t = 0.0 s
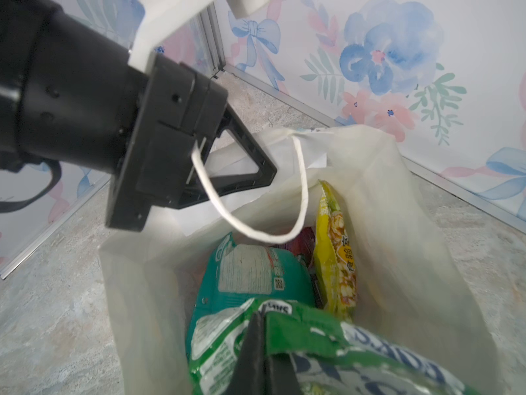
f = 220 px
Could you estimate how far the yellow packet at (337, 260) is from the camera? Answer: 19 centimetres
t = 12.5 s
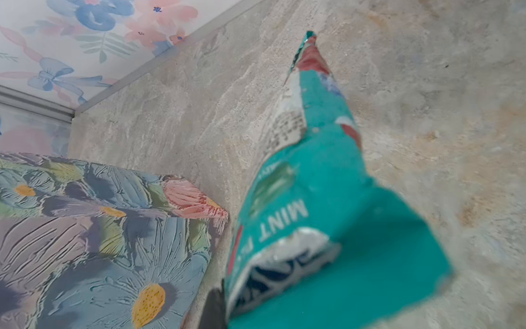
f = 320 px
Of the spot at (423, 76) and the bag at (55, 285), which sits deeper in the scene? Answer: the spot at (423, 76)
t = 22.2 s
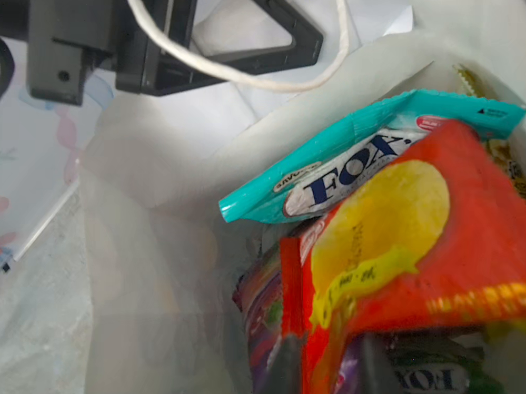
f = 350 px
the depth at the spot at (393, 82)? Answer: 18 centimetres
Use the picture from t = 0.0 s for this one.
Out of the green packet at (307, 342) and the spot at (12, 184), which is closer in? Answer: the green packet at (307, 342)
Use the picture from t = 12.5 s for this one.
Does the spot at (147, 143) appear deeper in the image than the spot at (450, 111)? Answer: yes
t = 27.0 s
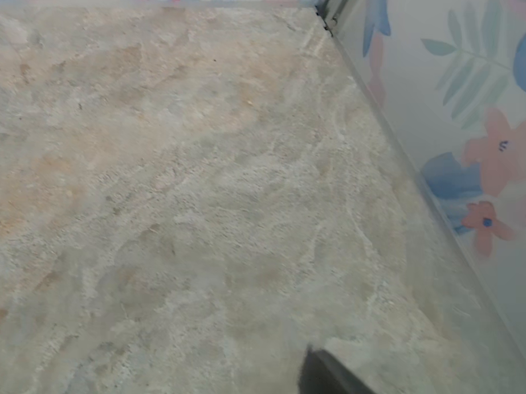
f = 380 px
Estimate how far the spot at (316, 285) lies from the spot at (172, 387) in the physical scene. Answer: 14 centimetres
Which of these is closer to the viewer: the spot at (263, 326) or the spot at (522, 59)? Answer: the spot at (263, 326)
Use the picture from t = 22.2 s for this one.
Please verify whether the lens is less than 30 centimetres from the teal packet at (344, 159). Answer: yes
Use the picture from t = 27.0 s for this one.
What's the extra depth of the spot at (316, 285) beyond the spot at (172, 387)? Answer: 8 centimetres
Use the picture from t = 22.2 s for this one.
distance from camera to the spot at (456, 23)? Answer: 14 centimetres
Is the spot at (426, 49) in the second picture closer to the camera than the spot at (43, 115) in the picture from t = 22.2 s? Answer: yes
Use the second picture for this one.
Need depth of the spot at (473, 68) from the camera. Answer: 27 centimetres
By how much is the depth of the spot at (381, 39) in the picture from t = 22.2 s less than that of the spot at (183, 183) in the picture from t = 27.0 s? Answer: 18 centimetres
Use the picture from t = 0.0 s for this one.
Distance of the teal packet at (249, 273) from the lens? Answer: 23 centimetres
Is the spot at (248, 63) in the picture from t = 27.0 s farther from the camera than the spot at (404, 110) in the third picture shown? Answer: yes
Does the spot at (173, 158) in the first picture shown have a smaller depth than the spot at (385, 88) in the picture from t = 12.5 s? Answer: yes
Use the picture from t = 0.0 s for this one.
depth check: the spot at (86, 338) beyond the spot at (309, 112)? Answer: no
